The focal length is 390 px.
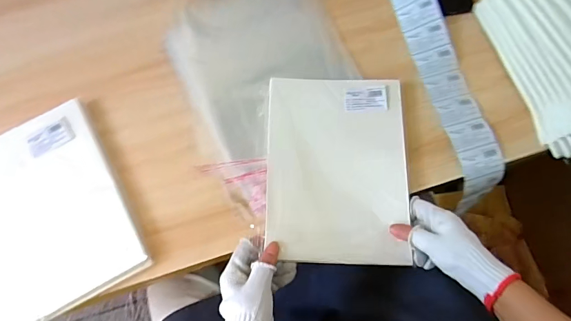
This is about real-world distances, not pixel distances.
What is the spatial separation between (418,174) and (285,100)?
212 millimetres

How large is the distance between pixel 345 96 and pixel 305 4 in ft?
0.586

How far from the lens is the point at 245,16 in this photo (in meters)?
0.626

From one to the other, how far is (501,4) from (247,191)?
17.36 inches

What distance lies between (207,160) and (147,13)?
269 millimetres

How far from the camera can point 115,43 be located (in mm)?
598

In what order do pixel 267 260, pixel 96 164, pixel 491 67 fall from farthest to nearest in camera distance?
pixel 491 67 > pixel 96 164 > pixel 267 260

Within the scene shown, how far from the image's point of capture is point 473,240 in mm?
451

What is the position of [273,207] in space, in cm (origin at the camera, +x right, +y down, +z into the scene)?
(-1.5, 6.0, 49.7)

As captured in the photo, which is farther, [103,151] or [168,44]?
[168,44]

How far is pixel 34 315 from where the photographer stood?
18.63 inches

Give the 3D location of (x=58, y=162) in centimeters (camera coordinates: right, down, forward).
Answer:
(-31.3, 0.2, 53.8)

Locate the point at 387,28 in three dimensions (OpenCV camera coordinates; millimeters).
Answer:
(161, -207, 611)

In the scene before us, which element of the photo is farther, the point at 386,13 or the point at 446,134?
the point at 386,13

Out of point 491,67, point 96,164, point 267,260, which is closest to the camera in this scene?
point 267,260

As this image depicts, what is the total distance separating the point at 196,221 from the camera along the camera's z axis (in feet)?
1.726

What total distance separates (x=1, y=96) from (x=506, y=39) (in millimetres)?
739

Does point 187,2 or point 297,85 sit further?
point 187,2

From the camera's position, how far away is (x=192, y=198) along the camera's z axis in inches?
21.00

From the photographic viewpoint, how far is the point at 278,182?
512 mm

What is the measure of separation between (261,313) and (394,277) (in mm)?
231

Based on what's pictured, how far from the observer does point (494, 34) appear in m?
0.583

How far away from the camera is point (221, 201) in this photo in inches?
20.97
